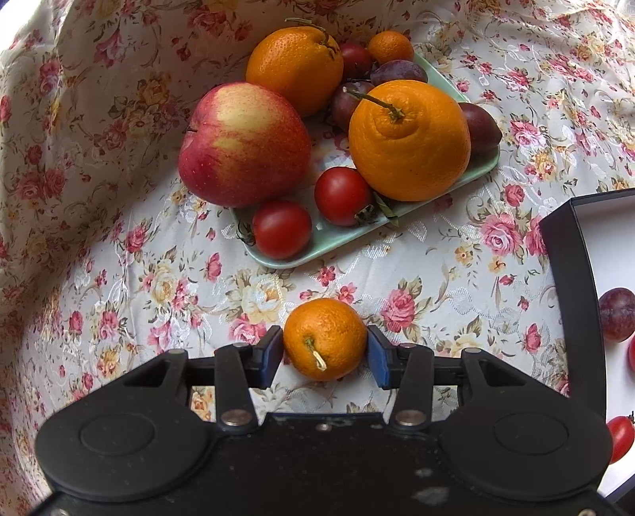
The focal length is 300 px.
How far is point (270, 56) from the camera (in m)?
0.15
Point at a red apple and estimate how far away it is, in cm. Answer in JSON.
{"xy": [245, 149], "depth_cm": 12.8}
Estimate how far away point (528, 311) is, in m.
0.15
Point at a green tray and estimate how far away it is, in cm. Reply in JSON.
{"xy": [329, 153], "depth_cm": 19.4}
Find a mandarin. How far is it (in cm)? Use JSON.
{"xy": [325, 334], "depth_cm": 12.0}
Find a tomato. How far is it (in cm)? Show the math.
Position in the image: (342, 194)
Opposite edges: (324, 171), (361, 221)
Apparent span = √((361 − 324)² + (221 − 171)²) = 62 px
Actual span ≈ 3.5 cm
Distance from the camera = focal length × actual span / apparent span = 300 × 3.5 / 62 = 16.9 cm
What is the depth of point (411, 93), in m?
0.12
